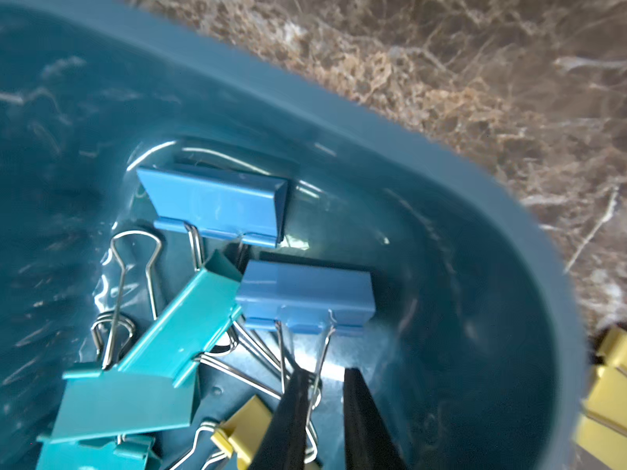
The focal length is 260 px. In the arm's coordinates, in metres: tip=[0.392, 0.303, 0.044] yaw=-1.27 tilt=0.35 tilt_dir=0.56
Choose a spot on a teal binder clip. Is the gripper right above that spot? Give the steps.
Teal binder clip: at (109, 452)
Where the gripper would land: (328, 349)
Gap right in the image ≈ -0.097 m
Gap up in the image ≈ -0.042 m
Image right, in the arm's axes = (cos(yaw), sin(yaw)) = (cos(-1.27), sin(-1.27)) = (0.296, -0.955)
Image up, in the arm's axes = (-sin(yaw), cos(yaw)) = (0.955, 0.296)
Move = gap right · image right + gap up · image up = -0.097 · (0.296, -0.955) + (-0.042) · (0.955, 0.296) = (-0.069, 0.080) m
New position = tip + move = (0.392, 0.303) + (-0.069, 0.080) = (0.323, 0.383) m
Distance to move = √((-0.069)² + 0.080²) = 0.106 m
Lined up (within 0.02 m)? 0.106 ≥ 0.02, so no
